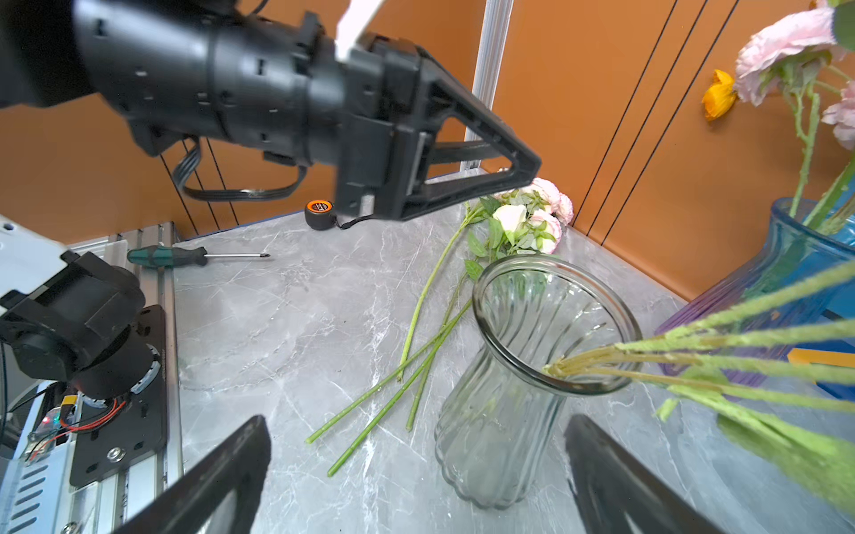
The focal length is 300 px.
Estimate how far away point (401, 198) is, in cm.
14.6
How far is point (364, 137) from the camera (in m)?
0.125
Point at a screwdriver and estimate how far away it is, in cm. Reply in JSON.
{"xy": [149, 256], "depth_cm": 46.4}
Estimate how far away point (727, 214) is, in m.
0.463
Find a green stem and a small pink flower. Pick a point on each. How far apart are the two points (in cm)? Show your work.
Green stem: at (363, 434), depth ≈ 31.7 cm
Small pink flower: at (767, 45), depth ≈ 29.4 cm
Offset across the image ≈ 54.6 cm
Depth offset = 31.7 − 29.4 = 2.3 cm
Distance = √(offset across the image² + depth offset²) = √(54.6² + 2.3²) = 54.6 cm
